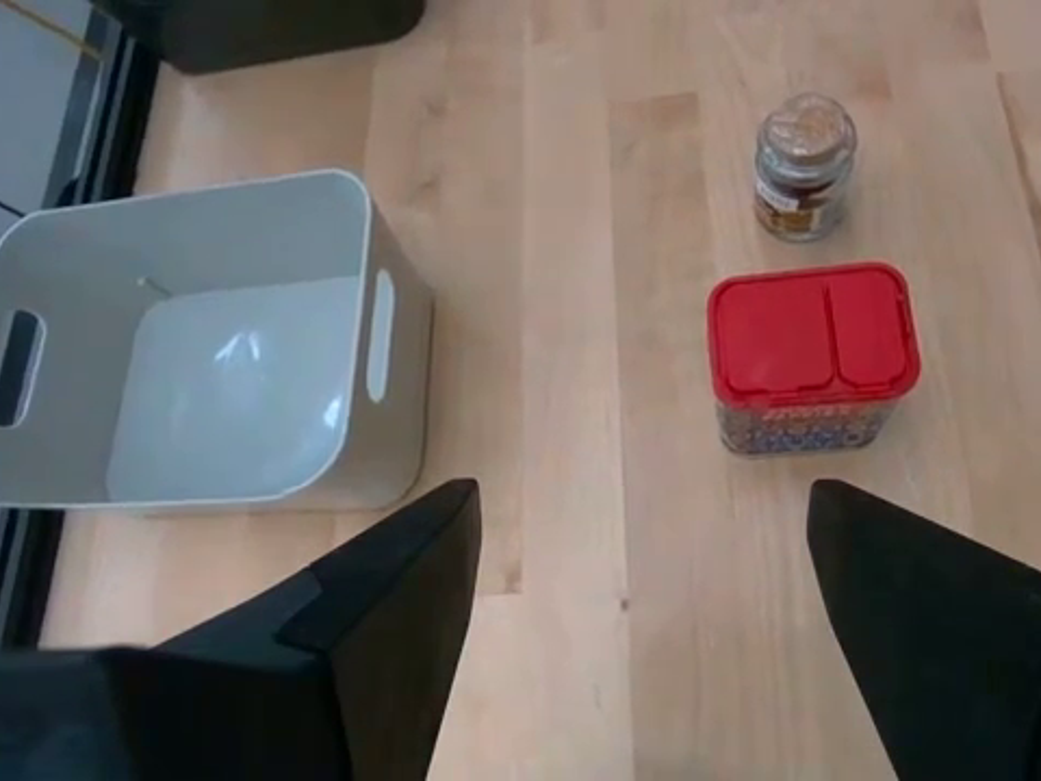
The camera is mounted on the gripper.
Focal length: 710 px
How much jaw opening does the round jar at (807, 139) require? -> 3.9 cm, roughly.
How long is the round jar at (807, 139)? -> Maybe 6.2 cm.
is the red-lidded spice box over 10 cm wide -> no
